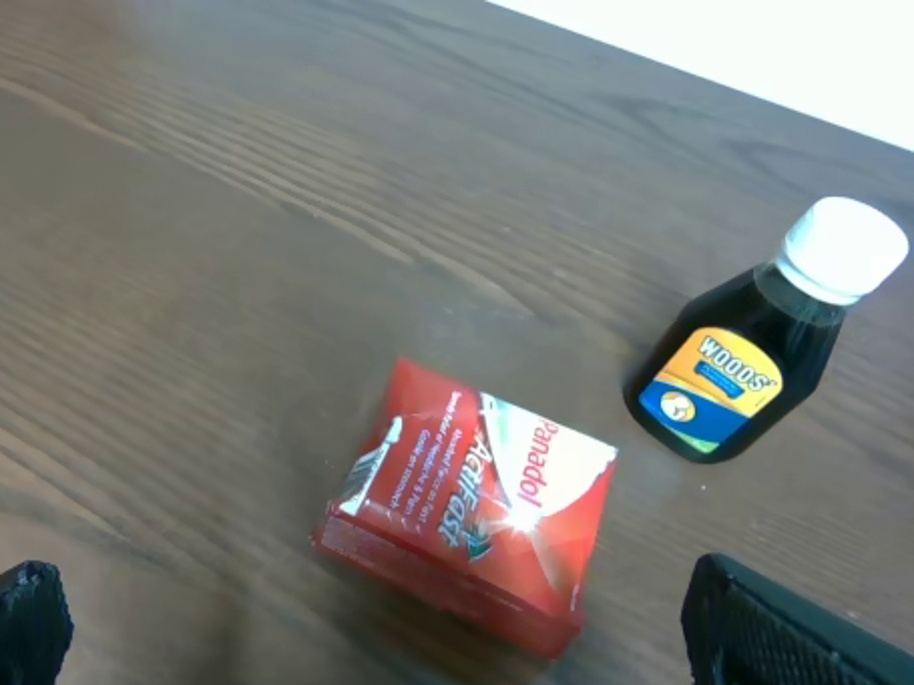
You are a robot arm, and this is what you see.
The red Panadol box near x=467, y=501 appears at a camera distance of 20.5 cm.
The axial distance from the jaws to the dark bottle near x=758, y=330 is 13.5 cm.
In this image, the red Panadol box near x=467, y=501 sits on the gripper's right.
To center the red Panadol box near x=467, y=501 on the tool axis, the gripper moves 3.4 cm right and 5.7 cm down.
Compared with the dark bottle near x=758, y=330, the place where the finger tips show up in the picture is lower.
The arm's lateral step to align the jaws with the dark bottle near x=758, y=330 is 13.8 cm right.
